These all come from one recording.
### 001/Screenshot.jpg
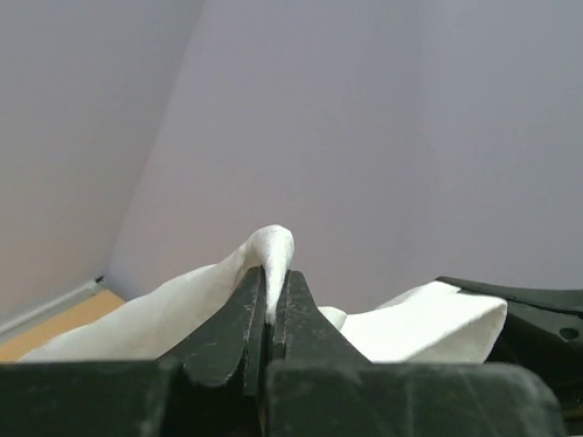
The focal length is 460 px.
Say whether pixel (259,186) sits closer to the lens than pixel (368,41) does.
No.
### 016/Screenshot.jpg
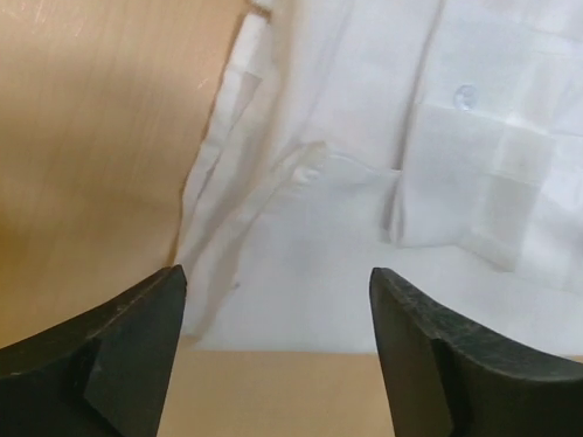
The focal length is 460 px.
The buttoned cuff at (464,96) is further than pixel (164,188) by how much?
The buttoned cuff at (464,96) sits 5.6 cm further back.
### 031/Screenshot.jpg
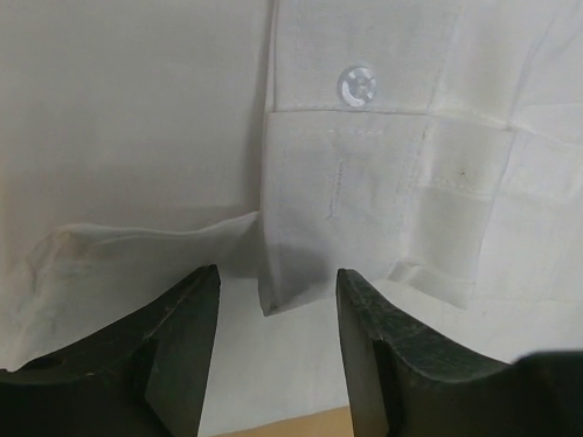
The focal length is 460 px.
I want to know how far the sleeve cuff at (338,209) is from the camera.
Estimated at 15.0 cm.
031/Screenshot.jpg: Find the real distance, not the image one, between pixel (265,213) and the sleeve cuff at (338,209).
It's about 2.5 cm.
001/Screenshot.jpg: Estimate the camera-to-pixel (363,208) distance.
I'd say 73.4 cm.
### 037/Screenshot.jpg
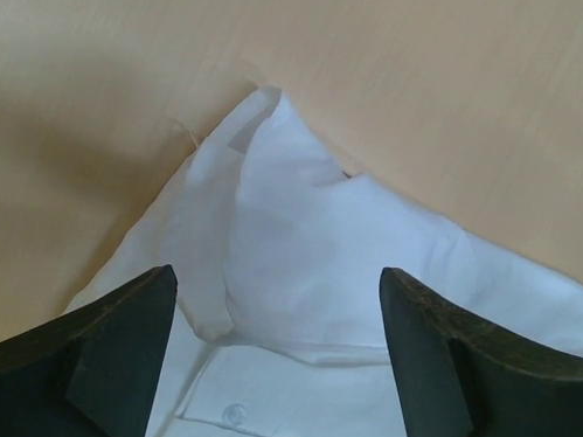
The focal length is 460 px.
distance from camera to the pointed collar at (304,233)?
Approximately 21.9 cm.
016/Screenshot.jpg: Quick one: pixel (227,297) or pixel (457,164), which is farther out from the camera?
Pixel (457,164).
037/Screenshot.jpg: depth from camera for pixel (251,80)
Somewhere near 18.9 cm.
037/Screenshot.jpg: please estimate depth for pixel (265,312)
The camera is 21.8 cm from pixel (265,312).
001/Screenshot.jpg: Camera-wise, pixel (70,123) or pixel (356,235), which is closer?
Pixel (70,123) sits closer.
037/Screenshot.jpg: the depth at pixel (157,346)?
Its depth is about 13.3 cm.
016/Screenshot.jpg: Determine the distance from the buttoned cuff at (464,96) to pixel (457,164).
That's roughly 3.5 cm.
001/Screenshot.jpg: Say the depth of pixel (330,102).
It's about 70.6 cm away.
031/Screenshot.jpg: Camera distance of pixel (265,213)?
The camera is 14.2 cm from pixel (265,213).
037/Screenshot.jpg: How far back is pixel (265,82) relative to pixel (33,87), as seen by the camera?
Pixel (265,82) sits 3.5 cm further back.
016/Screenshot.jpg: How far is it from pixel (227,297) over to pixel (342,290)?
Straight line: 6.1 cm.
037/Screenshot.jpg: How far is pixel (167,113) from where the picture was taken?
17.8 cm or so.
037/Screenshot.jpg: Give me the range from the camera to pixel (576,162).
Around 29.5 cm.
